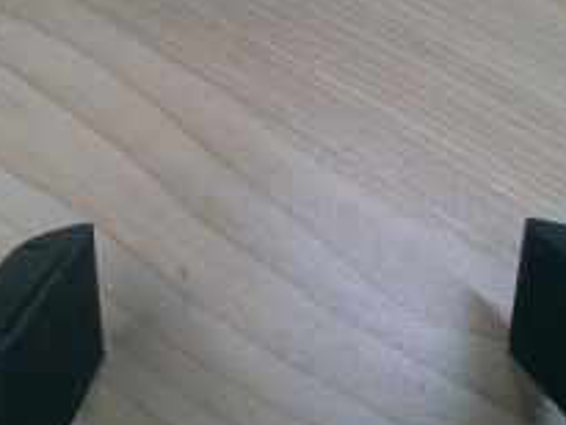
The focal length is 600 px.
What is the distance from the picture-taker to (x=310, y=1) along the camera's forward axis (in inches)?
5.77

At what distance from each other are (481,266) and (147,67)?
82 mm

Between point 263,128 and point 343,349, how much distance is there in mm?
49

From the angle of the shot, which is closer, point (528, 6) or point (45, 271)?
point (45, 271)

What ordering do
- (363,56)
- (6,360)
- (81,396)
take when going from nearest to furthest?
(6,360) → (81,396) → (363,56)

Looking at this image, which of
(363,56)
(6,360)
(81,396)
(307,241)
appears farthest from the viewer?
(363,56)

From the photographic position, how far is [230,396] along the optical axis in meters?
0.10

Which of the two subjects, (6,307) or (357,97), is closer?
(6,307)

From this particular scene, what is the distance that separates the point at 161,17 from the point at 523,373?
10.9cm

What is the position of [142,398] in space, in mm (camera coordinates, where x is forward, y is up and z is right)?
(97, -31, -23)

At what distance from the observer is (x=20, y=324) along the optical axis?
0.208 ft

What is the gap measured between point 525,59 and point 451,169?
3.7 cm

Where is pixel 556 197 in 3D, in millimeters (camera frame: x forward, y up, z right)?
(120, 3, 54)

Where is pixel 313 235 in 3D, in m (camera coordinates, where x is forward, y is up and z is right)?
(0.114, -0.004, 0.006)

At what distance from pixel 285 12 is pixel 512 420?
101mm

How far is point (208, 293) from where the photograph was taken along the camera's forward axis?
0.11 m

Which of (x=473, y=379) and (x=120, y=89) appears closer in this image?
(x=473, y=379)

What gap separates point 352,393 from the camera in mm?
99

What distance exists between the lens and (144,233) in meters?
0.11

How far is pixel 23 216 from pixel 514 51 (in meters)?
0.11

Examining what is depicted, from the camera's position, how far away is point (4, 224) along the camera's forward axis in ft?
0.37

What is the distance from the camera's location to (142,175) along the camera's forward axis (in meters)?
0.12

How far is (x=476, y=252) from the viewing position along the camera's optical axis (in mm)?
113
